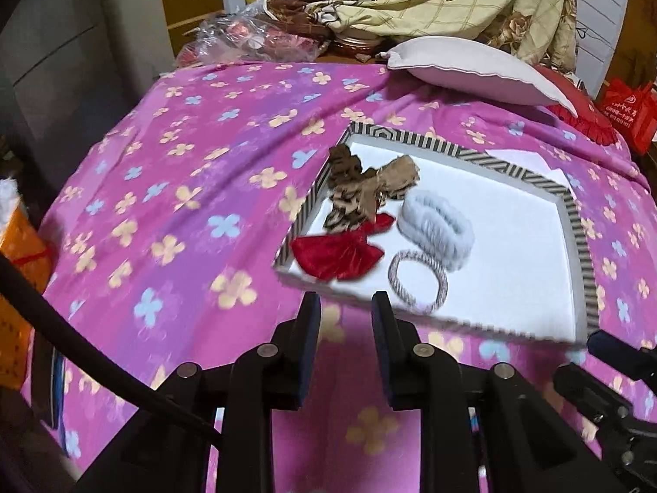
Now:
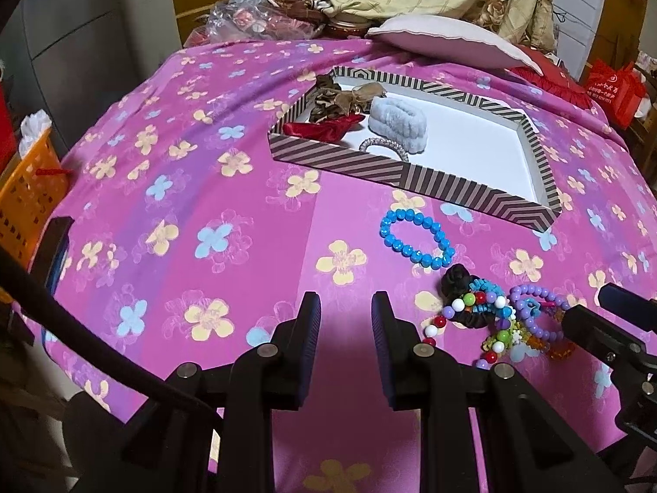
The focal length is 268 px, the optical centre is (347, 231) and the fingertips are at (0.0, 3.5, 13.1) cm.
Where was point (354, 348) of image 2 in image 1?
out of view
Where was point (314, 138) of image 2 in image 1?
[333, 276]
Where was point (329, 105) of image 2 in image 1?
[350, 210]
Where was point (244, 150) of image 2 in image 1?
[244, 266]
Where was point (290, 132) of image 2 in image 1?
[301, 257]
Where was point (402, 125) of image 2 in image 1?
[445, 245]
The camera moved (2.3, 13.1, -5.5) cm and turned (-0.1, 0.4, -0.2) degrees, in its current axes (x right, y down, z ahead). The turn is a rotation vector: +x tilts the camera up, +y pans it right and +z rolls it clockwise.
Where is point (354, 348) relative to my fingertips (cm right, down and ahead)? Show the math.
Match in image 1: out of view, so can't triangulate
Depth by eye: about 18.1 cm
Right of the camera: about 0.5 cm
Down from the camera: about 8.4 cm
Offset = (right, down, depth) - fingertips = (0.5, 8.4, 18.1) - (0.0, 3.5, 13.1) = (0.5, 4.9, 5.0) cm
Between the fingers? no
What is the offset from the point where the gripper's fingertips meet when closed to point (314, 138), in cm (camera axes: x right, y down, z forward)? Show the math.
Match in image 1: (333, 276)
Lens distortion: small
Corrected for the turn = (333, 276) rotated by (0.1, -0.4, 0.2) degrees = (331, 275)
Disparity in y = 275 - 138 = 137 px
Pixels from centre = 275 - 231 = 44 px
Depth = (focal length * move down - pixels from centre * move ahead) / disparity = (268 * 13.1 - 44 * (-5.5)) / 137 = (3510.8 - (-242)) / 137 = 3752.8 / 137 = 27.4 cm
Right of the camera: about -3.6 cm
Down from the camera: about -9.9 cm
Offset = (right, down, depth) - fingertips = (-3.6, -9.9, 27.4) - (0.0, 3.5, 13.1) = (-3.6, -13.4, 14.3) cm
Between the fingers? no
